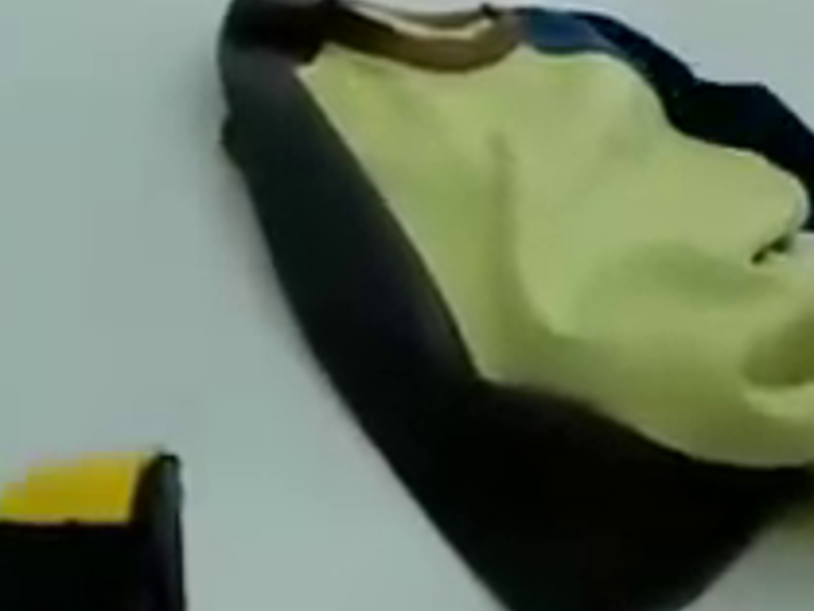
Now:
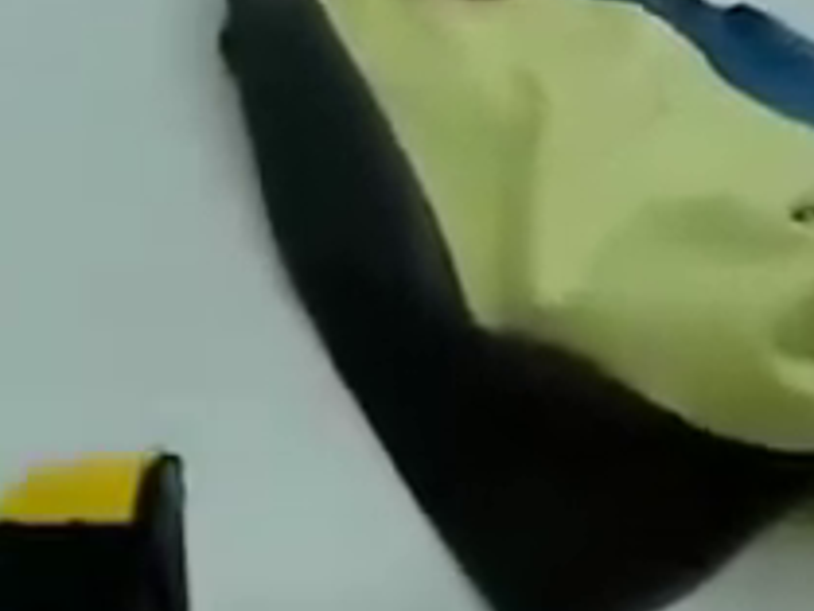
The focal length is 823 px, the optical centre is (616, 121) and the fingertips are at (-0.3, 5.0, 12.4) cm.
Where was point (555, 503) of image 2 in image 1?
[564, 530]
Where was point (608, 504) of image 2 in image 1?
[614, 527]
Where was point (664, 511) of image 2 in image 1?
[668, 525]
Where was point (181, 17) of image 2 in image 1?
[178, 114]
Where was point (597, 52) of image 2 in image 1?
[563, 111]
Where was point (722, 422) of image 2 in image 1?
[705, 448]
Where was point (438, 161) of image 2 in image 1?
[430, 228]
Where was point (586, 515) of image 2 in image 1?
[593, 538]
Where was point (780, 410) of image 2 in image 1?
[756, 433]
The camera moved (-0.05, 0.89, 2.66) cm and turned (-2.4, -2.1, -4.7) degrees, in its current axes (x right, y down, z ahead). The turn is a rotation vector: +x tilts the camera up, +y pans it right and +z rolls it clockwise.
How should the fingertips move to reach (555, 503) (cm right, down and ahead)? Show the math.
Same point in image 1: (564, 530)
Lens distortion: too large to triangulate
Depth ~ 18.6 cm
Right of the camera ~ -1.5 cm
Down from the camera ~ 9.4 cm
Offset = (right, down, depth) - fingertips = (-1.5, 9.4, 18.6) - (-0.3, 5.0, 12.4) = (-1.2, 4.4, 6.2) cm
Between the fingers? no
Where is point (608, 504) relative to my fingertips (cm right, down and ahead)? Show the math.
Same point in image 1: (614, 527)
Lens distortion: too large to triangulate
Depth ~ 19.2 cm
Right of the camera ~ -0.2 cm
Down from the camera ~ 9.7 cm
Offset = (right, down, depth) - fingertips = (-0.2, 9.7, 19.2) - (-0.3, 5.0, 12.4) = (0.1, 4.7, 6.8) cm
Between the fingers? no
